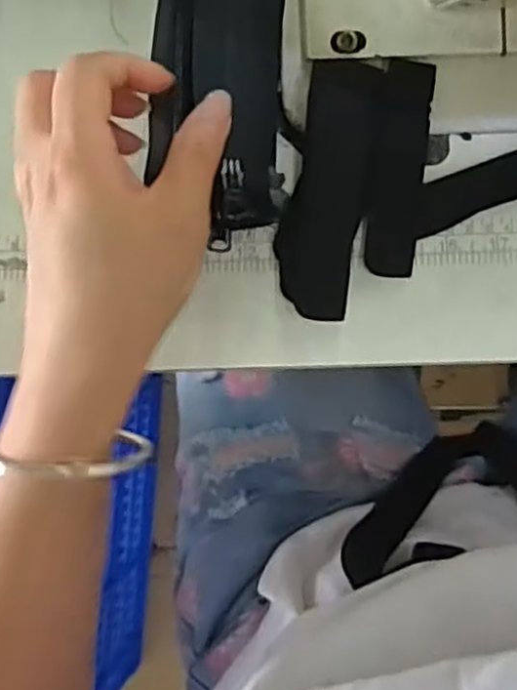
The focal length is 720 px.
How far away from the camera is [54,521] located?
310mm

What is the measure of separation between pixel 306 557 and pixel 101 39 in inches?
12.99

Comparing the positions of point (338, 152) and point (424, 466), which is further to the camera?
point (424, 466)

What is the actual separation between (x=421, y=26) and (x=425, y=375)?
0.862m

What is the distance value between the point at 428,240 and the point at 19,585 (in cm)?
22.4

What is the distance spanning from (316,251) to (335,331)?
4.2 centimetres

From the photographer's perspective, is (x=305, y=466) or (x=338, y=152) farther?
(x=305, y=466)

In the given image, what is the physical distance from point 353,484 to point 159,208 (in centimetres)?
31.3

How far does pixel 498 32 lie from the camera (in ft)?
1.067

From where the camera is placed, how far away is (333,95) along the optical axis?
0.340 metres

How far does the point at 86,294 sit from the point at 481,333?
0.187m

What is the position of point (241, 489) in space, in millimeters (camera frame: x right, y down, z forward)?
(-8, 97, 548)

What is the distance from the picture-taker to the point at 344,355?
1.189 feet

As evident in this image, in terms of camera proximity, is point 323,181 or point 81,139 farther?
point 323,181

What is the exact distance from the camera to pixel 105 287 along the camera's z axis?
0.284 metres

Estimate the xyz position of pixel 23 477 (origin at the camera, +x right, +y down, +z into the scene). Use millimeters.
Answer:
(-83, 45, 300)

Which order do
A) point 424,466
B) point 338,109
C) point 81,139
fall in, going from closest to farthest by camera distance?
1. point 81,139
2. point 338,109
3. point 424,466

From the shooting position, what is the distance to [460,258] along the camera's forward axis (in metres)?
0.351

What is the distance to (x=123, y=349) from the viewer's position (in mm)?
290

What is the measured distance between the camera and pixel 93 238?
28.2cm

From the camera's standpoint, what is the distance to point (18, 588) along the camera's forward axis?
31.7 centimetres

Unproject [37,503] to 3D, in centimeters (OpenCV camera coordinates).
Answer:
(-7.8, 5.4, 30.1)

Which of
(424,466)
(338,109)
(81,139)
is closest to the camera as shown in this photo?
(81,139)
